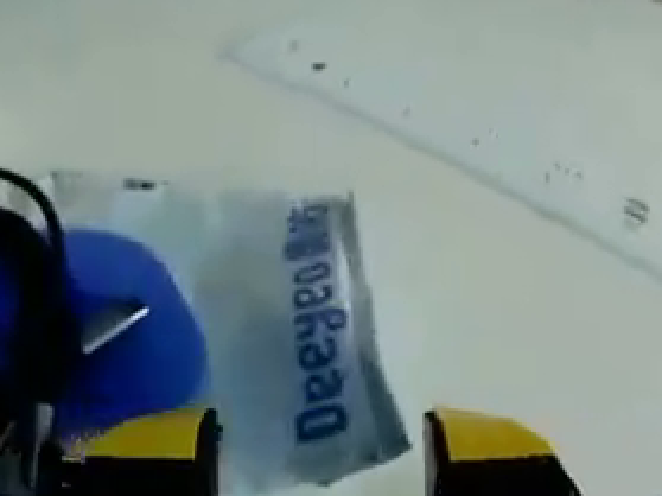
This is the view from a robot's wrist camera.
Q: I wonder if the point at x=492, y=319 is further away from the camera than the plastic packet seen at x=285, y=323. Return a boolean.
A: true
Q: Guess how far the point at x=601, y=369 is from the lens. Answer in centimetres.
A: 15.8 centimetres
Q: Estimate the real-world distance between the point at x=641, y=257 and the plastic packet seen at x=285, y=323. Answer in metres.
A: 0.162 metres
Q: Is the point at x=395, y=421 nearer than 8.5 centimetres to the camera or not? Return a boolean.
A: false
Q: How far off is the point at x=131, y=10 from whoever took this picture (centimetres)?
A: 34.7 centimetres
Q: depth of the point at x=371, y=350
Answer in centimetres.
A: 13.3 centimetres
